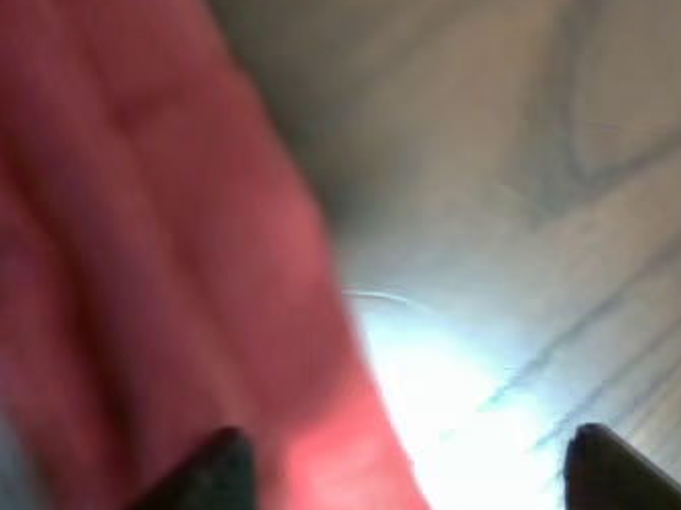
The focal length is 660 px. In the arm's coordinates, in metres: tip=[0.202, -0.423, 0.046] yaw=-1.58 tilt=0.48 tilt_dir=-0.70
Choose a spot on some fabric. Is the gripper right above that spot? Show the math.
Fabric: pixel (37, 224)
Going straight down, the gripper lands at: (331, 359)
Gap right in the image ≈ -0.056 m
Gap up in the image ≈ 0.030 m
Image right, in the arm's axes = (cos(yaw), sin(yaw)) = (cos(-1.58), sin(-1.58)) = (-0.009, -1.000)
Image up, in the arm's axes = (-sin(yaw), cos(yaw)) = (1.000, -0.009)
Move = gap right × image right + gap up × image up = -0.056 × (-0.009, -1.000) + 0.030 × (1.000, -0.009) = (0.031, 0.056) m
New position = tip + move = (0.202, -0.423) + (0.031, 0.056) = (0.233, -0.367) m
Length of the move = √(0.031² + 0.056²) = 0.064 m
Lined up (within 0.02 m)? 0.064 ≥ 0.02, so no
